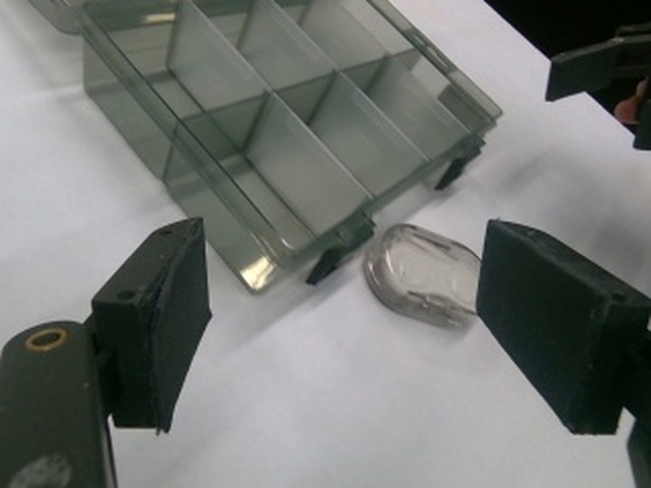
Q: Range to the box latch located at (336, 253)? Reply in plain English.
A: 175 mm, roughly.
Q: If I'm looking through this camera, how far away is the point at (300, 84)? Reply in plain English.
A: Looks like 200 mm.
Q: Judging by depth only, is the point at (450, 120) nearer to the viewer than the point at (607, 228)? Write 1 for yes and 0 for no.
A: 1
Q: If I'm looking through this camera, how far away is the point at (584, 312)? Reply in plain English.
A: The depth is 61 mm.
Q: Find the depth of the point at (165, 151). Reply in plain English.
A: Close to 170 mm.
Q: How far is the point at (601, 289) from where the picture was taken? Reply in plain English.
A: Close to 59 mm.
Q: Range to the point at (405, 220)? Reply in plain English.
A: About 247 mm.
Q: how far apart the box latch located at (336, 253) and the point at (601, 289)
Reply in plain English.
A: Roughly 120 mm.
